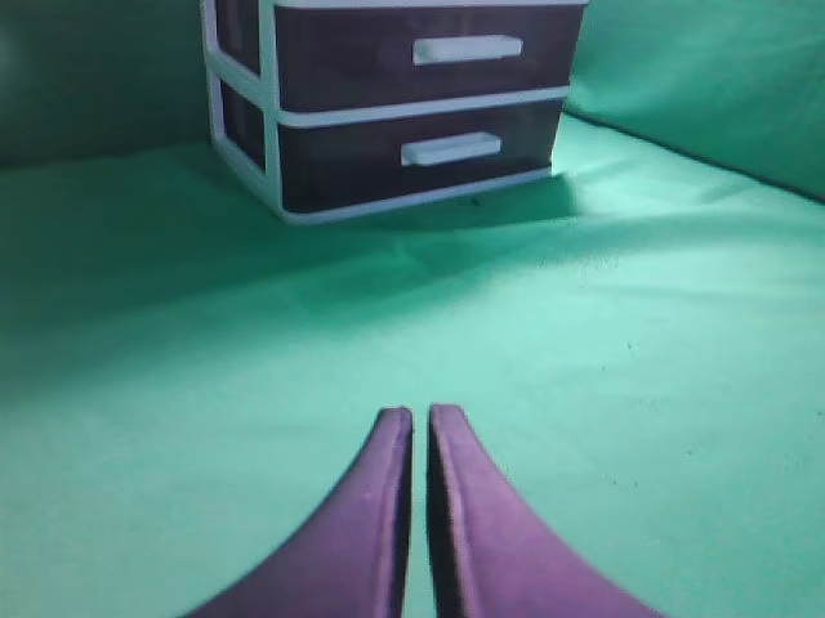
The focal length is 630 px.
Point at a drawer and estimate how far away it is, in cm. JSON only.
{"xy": [339, 166], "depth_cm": 57.3}
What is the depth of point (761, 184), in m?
0.758
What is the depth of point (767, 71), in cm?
71.4
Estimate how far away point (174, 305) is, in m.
0.456
